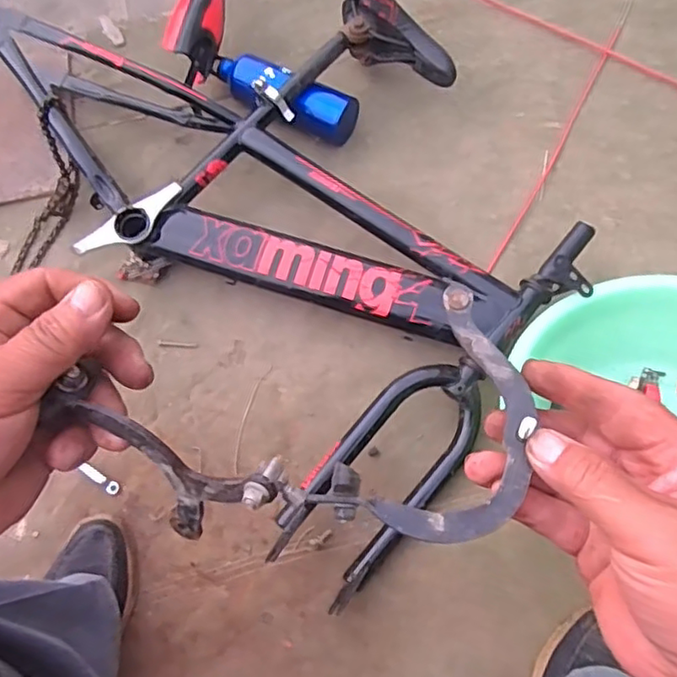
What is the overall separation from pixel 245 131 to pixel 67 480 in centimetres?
50.5

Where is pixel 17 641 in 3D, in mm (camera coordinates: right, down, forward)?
(-257, 242, 488)

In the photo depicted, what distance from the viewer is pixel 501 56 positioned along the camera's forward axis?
3.121 ft

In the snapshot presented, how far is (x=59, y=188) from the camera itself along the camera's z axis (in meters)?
0.88

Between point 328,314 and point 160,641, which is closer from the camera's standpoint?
point 160,641

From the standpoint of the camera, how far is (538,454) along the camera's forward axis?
0.855 feet

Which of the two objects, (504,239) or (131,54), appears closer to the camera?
(504,239)

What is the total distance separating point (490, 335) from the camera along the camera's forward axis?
2.448ft

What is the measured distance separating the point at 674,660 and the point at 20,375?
0.896ft

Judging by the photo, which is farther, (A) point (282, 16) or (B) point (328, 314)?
(A) point (282, 16)

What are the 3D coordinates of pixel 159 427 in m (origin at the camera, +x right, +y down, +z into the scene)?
(-0.229, 0.114, 0.786)

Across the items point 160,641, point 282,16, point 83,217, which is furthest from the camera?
point 282,16

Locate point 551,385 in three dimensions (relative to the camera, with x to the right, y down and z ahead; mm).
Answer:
(96, 21, 276)

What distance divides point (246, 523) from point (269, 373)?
7.60 inches

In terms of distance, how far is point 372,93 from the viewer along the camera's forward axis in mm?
942

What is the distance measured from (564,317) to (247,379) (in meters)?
0.40

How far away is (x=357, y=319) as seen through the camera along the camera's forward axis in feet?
2.70

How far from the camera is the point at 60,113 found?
818 millimetres

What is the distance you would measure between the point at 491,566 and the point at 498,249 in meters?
0.42

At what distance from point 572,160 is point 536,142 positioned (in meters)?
0.06

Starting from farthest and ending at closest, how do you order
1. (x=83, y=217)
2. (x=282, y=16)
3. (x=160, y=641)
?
1. (x=282, y=16)
2. (x=83, y=217)
3. (x=160, y=641)

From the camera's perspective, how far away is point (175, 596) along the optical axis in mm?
722

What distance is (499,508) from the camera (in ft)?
0.86
